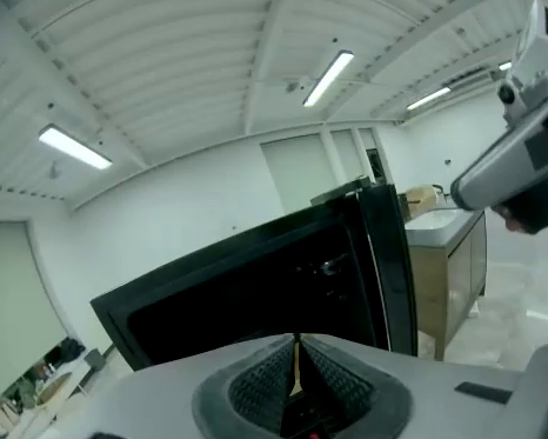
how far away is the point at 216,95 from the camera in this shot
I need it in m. It's roughly 2.352 m from the lens.
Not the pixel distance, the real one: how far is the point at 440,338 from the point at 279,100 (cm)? approx 371.2 cm
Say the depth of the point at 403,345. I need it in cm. It's 20.0 cm away.
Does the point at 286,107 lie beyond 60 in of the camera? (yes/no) Yes.
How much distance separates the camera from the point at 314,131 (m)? Roughly 4.013 m.
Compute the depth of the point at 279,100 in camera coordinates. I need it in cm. Depth: 295.7 cm.
